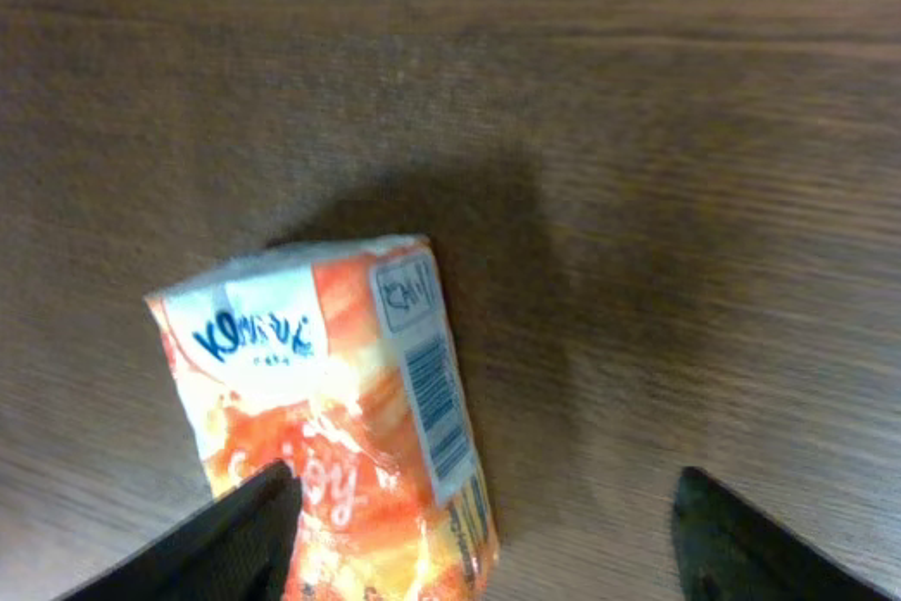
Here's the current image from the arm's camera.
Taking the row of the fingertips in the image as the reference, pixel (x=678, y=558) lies below it.
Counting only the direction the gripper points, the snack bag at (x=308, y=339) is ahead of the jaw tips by 1.2 centimeters.
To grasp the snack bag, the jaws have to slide left.
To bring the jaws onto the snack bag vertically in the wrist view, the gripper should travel 2.4 centimeters up.
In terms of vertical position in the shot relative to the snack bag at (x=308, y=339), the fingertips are further down.
